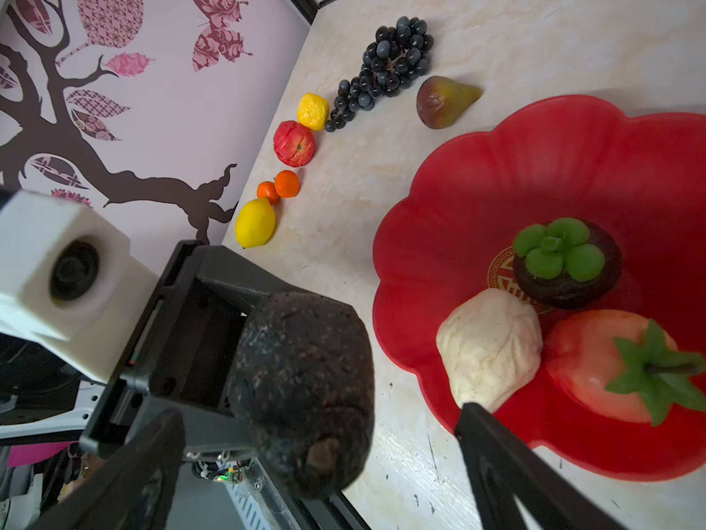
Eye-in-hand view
Measured from the camera, the red flower-shaped bowl at <482, 193> is 305 mm away.
The camera depth at the cream pear at <489, 349> is 218 mm.
From the viewpoint of this photo, the dark avocado at <303, 367> is 90 mm away.
